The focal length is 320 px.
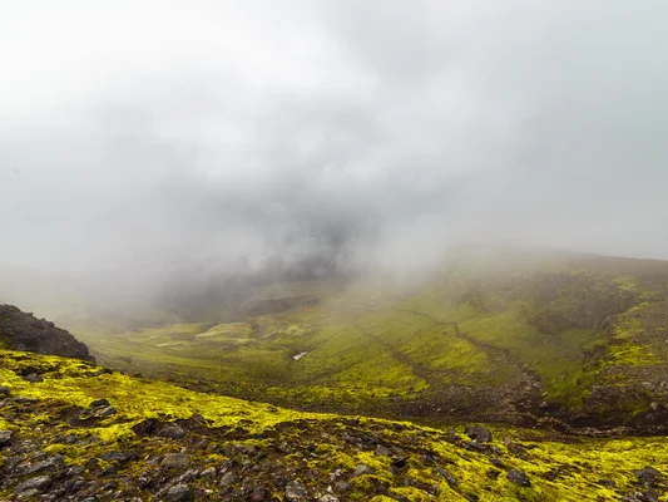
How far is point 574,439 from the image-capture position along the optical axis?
185 feet

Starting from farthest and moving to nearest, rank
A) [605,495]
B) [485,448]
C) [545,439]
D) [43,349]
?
[43,349]
[545,439]
[485,448]
[605,495]

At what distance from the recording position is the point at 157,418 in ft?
95.8

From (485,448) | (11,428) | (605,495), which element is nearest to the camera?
(11,428)

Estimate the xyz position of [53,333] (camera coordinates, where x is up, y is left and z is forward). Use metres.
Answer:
(-18.38, 62.38, 74.93)

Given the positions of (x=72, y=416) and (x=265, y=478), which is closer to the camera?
(x=265, y=478)

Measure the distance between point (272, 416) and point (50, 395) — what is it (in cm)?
2153

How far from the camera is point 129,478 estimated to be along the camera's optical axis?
19083 mm

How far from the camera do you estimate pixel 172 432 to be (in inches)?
1068

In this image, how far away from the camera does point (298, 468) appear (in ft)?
74.6

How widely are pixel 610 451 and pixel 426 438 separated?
116 ft

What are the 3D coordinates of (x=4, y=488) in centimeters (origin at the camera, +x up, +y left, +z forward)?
(-1195, 1650, 1696)

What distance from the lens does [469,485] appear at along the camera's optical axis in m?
23.5

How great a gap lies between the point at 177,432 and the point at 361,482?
1587 cm

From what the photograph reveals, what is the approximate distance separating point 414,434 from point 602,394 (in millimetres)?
64084

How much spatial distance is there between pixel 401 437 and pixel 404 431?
3834mm

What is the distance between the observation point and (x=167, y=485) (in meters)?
19.0

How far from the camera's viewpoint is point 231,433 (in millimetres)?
29155

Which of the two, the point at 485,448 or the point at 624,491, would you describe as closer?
the point at 624,491

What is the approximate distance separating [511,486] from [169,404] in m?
34.7

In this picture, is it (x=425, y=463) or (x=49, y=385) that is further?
(x=49, y=385)

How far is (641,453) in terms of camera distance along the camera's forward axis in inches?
1726

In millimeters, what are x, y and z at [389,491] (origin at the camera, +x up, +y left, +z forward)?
(-15388, -3601, 20627)
